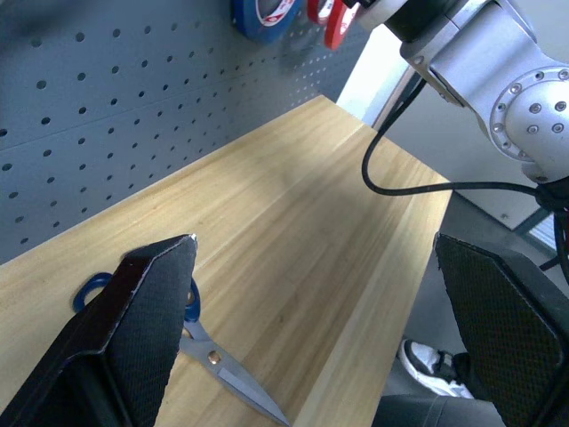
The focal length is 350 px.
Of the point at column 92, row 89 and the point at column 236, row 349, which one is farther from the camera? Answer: the point at column 236, row 349
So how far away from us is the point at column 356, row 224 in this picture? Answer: approx. 43.2 cm
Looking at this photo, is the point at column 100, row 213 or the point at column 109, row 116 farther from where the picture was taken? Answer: the point at column 100, row 213
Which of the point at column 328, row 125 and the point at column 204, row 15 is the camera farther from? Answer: the point at column 328, row 125
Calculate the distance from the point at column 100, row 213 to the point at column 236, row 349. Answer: approx. 17.4 cm
